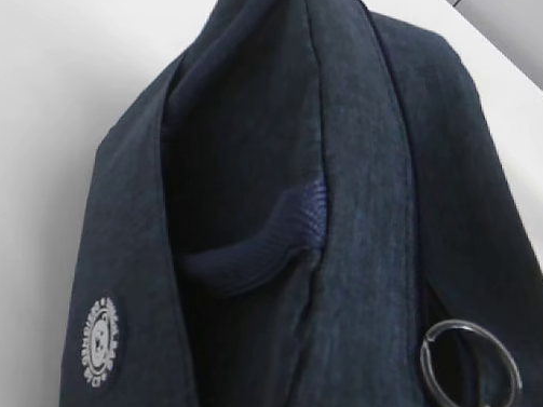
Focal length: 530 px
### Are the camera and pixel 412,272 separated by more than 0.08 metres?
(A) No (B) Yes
(B) Yes

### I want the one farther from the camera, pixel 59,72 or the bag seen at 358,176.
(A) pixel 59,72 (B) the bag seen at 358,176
(A) pixel 59,72

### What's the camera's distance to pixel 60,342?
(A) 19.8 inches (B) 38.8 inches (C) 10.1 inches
(C) 10.1 inches

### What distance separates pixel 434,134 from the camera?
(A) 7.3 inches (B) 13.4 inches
(A) 7.3 inches

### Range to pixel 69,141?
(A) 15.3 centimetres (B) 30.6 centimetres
(B) 30.6 centimetres

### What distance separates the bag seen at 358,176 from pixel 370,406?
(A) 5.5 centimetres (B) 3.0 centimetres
(A) 5.5 centimetres

